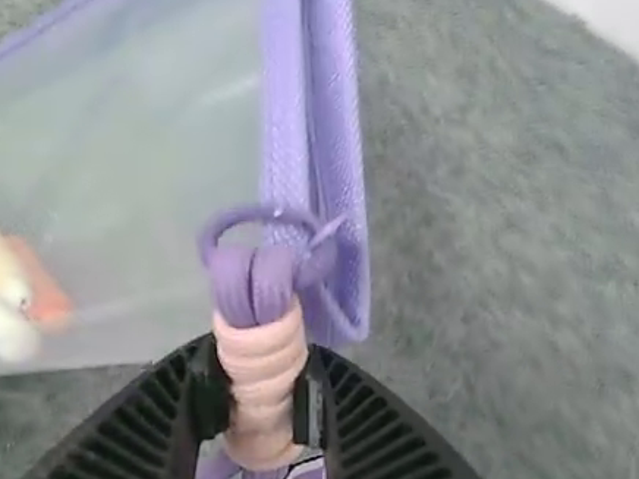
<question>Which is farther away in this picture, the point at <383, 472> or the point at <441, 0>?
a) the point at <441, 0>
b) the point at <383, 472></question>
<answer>a</answer>
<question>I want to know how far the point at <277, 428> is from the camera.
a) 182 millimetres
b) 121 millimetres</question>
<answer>b</answer>
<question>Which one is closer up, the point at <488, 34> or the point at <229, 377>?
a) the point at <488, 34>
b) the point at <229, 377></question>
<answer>b</answer>
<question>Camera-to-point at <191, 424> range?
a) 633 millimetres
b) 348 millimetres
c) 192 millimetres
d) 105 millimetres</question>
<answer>d</answer>
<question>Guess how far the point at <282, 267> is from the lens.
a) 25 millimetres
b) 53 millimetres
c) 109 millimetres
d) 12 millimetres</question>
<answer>c</answer>
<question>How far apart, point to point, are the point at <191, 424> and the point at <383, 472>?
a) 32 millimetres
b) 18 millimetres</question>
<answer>a</answer>
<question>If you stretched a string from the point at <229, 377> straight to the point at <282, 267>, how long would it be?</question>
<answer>23 millimetres</answer>
